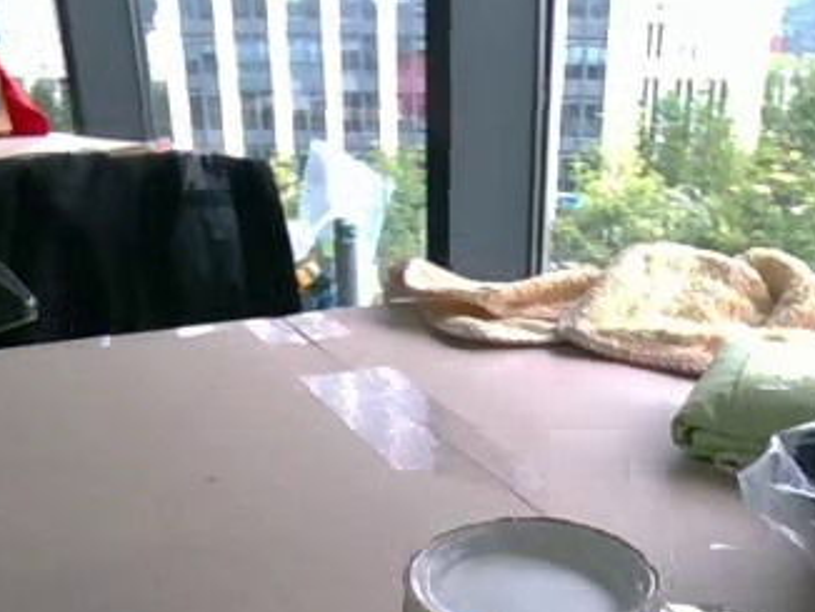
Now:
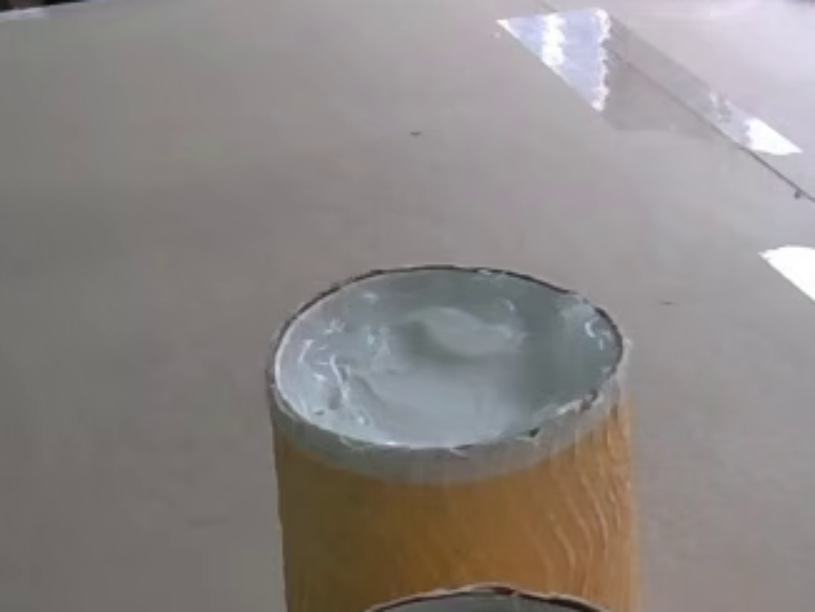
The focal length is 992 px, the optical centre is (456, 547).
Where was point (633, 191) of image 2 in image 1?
[406, 531]
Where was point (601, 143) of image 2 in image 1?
[381, 488]
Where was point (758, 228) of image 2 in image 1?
hidden
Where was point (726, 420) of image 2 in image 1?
out of view
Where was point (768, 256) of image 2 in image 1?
hidden
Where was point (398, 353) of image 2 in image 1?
out of view
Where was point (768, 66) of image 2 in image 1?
[534, 415]
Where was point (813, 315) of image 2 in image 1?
out of view
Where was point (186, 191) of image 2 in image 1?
out of view
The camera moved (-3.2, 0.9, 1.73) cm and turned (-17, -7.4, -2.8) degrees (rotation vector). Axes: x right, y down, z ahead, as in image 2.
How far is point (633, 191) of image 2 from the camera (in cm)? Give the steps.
Match in image 1: (406, 531)
Lens distortion: small
Corrected for the turn = (406, 531) rotated by (17, 7.4, 2.8) degrees = (544, 226)
Parallax in x = 544 - 633 = -89 px
Pixels from centre = 544 - 456 = 88 px
Depth = (focal length · move right - pixels from centre · move ahead) / parallax = (992 · (-3.2) - 88 · 1.73) / (-89) = (-3174.4 - 152.24) / (-89) = -3326.64 / (-89) = 37.4 cm
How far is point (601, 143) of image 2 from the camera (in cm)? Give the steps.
Match in image 1: (381, 488)
Lens distortion: small
Corrected for the turn = (381, 488) rotated by (17, 7.4, 2.8) degrees = (520, 177)
Parallax in x = 520 - 601 = -81 px
Pixels from centre = 520 - 456 = 64 px
Depth = (focal length · move right - pixels from centre · move ahead) / parallax = (992 · (-3.2) - 64 · 1.73) / (-81) = (-3174.4 - 110.72) / (-81) = -3285.12 / (-81) = 40.6 cm
